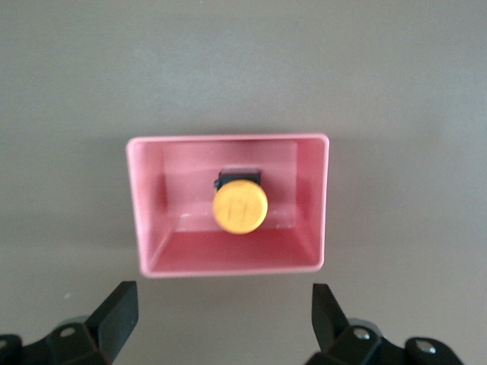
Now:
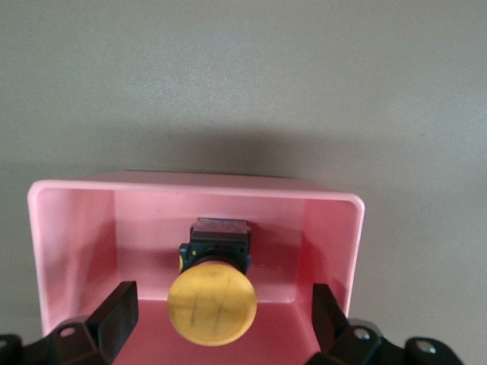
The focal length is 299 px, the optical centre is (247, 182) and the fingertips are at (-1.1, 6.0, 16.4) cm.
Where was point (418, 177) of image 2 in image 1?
[378, 129]
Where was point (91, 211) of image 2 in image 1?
[153, 164]
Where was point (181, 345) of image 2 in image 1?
[220, 251]
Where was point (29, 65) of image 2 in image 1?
[100, 69]
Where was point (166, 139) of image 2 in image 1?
[197, 114]
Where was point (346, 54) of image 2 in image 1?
[318, 45]
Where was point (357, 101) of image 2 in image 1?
[328, 77]
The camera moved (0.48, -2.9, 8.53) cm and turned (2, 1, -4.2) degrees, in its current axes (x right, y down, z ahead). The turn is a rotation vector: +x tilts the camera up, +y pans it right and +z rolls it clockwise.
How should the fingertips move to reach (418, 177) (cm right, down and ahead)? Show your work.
In image 1: (378, 129)
Lens distortion: small
Without the rotation = (378, 129) rotated by (-2, -1, 4.2) degrees = (374, 149)
Disparity in x = 374 - 418 = -44 px
Pixels from centre = 374 - 247 = 127 px
Depth = (focal length * move right - pixels from centre * move ahead) / disparity = (299 * 0.48 - 127 * 8.53) / (-44) = (143.52 - 1083.31) / (-44) = -939.79 / (-44) = 21.4 cm
Right of the camera ≈ 12.5 cm
Down from the camera ≈ -0.3 cm
Offset = (right, down, depth) - fingertips = (12.5, -0.3, 21.4) - (-1.1, 6.0, 16.4) = (13.6, -6.3, 5.0) cm
Between the fingers? no
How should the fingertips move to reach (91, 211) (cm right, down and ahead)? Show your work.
In image 1: (153, 164)
Lens distortion: small
Without the rotation = (153, 164) rotated by (-2, -1, 4.2) degrees = (149, 167)
Disparity in x = 149 - 91 = 58 px
Pixels from centre = 149 - 247 = -98 px
Depth = (focal length * move right - pixels from centre * move ahead) / disparity = (299 * 0.48 - (-98) * 8.53) / 58 = (143.52 - (-835.94)) / 58 = 979.46 / 58 = 16.9 cm
Right of the camera = (x - centre x) * depth / focal length = (91 - 247) * 16.9 / 299 = -8.8 cm
Down from the camera = (y - centre y) * depth / focal length = (211 - 182) * 16.9 / 299 = 1.6 cm
Offset = (right, down, depth) - fingertips = (-8.8, 1.6, 16.9) - (-1.1, 6.0, 16.4) = (-7.7, -4.4, 0.5) cm
Between the fingers? no
